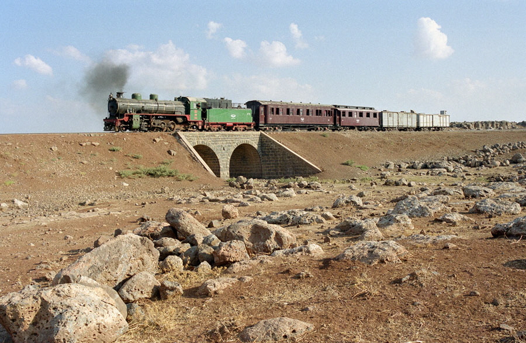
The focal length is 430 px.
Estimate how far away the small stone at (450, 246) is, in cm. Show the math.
Opposite edges: (443, 245), (458, 247)
Physical size ≈ 26.5 cm
Size in the image = sqrt((458 - 443)^2 + (247 - 245)^2) = 15 px
Depth = focal length * physical size / size in the image = 430 * 26.5 / 15 = 759.7 cm
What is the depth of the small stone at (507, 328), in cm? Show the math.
Opposite edges: (498, 326), (513, 328)
Physical size ≈ 16.9 cm
Size in the image = sqrt((513 - 498)^2 + (328 - 326)^2) = 15 px
Depth = focal length * physical size / size in the image = 430 * 16.9 / 15 = 484.5 cm
